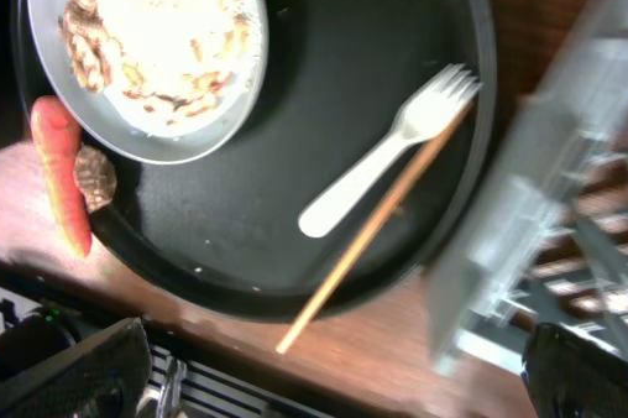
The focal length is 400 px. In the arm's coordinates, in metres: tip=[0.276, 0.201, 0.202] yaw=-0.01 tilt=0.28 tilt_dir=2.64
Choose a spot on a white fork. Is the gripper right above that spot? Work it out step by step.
White fork: at (386, 158)
Where the gripper would land: (409, 166)
Gap right in the image ≈ -0.015 m
Gap up in the image ≈ 0.005 m
Image right, in the arm's axes = (cos(yaw), sin(yaw)) = (cos(-0.01), sin(-0.01)) = (1.000, -0.010)
Image up, in the arm's axes = (-sin(yaw), cos(yaw)) = (0.010, 1.000)
Move = gap right · image right + gap up · image up = -0.015 · (1.000, -0.010) + 0.005 · (0.010, 1.000) = (-0.015, 0.005) m
Goal = tip + move = (0.276, 0.201) + (-0.015, 0.005) = (0.261, 0.206) m
Distance to move = √((-0.015)² + 0.005²) = 0.016 m
Lined up (within 0.02 m)? 0.016 < 0.02, so yes
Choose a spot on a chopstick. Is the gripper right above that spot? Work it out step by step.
Chopstick: at (371, 225)
Where the gripper would land: (409, 166)
Gap right in the image ≈ -0.024 m
Gap up in the image ≈ -0.042 m
Image right, in the arm's axes = (cos(yaw), sin(yaw)) = (cos(-0.01), sin(-0.01)) = (1.000, -0.010)
Image up, in the arm's axes = (-sin(yaw), cos(yaw)) = (0.010, 1.000)
Move = gap right · image right + gap up · image up = -0.024 · (1.000, -0.010) + (-0.042) · (0.010, 1.000) = (-0.024, -0.042) m
Goal = tip + move = (0.276, 0.201) + (-0.024, -0.042) = (0.252, 0.159) m
Distance to move = √((-0.024)² + (-0.042)²) = 0.048 m
Lined up (within 0.02 m)? 0.048 ≥ 0.02, so no
